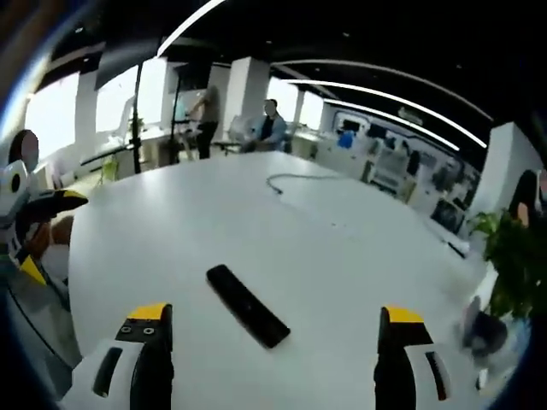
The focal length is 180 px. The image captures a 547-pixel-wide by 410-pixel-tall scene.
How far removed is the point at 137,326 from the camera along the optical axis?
54 mm

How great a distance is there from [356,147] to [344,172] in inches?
32.80

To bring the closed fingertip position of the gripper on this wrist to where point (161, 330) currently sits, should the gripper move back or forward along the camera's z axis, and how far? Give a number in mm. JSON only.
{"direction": "back", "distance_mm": 69}

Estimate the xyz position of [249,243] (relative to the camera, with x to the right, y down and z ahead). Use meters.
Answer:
(-0.048, 0.047, 0.345)

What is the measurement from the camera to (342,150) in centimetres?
233.4

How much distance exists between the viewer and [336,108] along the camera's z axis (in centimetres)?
492.3

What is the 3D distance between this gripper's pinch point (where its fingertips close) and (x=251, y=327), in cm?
11.2

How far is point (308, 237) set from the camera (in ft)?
1.30

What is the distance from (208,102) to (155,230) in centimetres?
237.6

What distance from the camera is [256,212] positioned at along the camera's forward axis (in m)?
0.45

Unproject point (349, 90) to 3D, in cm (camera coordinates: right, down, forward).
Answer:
(230.6, -397.5, 417.7)

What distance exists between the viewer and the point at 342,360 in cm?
17.0

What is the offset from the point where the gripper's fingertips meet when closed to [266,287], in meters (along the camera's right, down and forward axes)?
(-0.024, 0.049, 0.137)

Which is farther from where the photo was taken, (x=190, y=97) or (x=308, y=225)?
(x=190, y=97)

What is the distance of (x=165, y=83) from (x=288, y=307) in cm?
433.9

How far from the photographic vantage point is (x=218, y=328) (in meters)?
0.19

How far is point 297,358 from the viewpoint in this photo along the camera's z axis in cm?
17.2

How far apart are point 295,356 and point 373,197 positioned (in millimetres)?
751

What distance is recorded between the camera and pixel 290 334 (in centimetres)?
20.2

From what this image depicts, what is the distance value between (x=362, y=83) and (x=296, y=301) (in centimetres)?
520.7

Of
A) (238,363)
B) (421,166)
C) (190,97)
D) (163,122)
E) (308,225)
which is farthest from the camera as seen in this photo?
(163,122)

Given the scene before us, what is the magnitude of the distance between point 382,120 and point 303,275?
5.94 meters

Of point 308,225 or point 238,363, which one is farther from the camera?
point 308,225

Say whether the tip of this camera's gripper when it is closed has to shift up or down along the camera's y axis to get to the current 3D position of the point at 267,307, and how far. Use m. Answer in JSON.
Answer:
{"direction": "down", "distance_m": 0.062}

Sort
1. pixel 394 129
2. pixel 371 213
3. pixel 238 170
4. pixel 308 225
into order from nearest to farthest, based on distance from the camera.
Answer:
pixel 308 225, pixel 371 213, pixel 238 170, pixel 394 129

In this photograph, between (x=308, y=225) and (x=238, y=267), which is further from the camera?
(x=308, y=225)

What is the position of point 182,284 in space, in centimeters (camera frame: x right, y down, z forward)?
(-13.8, 9.8, 23.5)
